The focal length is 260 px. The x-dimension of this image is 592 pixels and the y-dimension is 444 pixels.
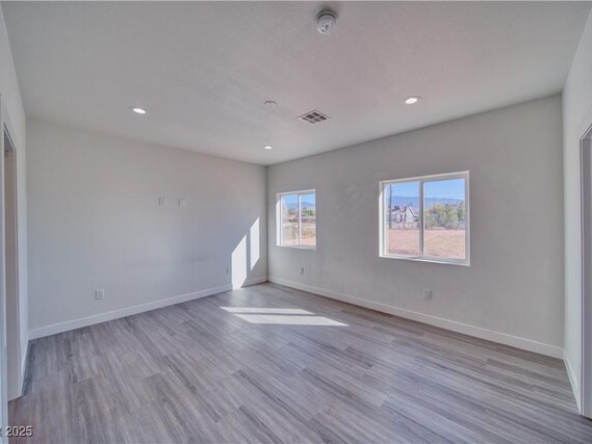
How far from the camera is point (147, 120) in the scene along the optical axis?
3238mm

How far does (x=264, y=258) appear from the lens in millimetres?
5902

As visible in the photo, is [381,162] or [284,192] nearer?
[381,162]

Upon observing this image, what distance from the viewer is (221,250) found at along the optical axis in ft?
16.7

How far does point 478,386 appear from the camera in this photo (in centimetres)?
211

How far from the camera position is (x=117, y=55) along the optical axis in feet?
6.53

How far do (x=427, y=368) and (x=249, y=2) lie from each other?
126 inches

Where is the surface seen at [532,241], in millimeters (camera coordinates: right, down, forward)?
(2518, 209, 2607)

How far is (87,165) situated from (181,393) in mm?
3244

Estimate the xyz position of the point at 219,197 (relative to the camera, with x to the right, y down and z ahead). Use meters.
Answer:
(-1.47, -0.49, 5.05)

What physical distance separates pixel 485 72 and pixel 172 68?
2.61 metres

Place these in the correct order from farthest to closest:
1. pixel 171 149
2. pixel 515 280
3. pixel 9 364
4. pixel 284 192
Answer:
pixel 284 192 > pixel 171 149 > pixel 515 280 > pixel 9 364

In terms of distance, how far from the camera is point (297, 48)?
1852 millimetres

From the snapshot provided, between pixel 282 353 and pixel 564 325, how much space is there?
9.39ft

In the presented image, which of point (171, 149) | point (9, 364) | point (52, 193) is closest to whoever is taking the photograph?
point (9, 364)

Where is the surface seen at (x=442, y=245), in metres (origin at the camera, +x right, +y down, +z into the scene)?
(1.95, 0.32, 3.30)

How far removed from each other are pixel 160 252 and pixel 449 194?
4.43 m

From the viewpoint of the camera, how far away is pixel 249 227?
18.3 feet

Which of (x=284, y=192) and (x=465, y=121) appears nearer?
(x=465, y=121)

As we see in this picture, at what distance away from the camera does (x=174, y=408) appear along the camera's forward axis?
2009mm

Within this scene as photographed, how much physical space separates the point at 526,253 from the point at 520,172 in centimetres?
88

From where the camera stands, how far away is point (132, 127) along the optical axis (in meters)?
3.50

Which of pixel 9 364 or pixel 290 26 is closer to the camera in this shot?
pixel 290 26
